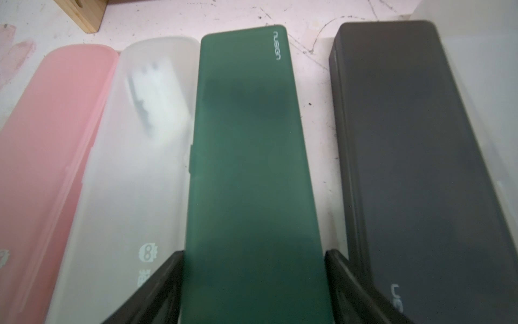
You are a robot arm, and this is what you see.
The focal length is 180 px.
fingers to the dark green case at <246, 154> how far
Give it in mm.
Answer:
around 54 mm
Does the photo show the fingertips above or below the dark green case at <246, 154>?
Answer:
below
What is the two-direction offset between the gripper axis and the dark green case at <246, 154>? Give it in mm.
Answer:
left by 5 mm; up by 41 mm
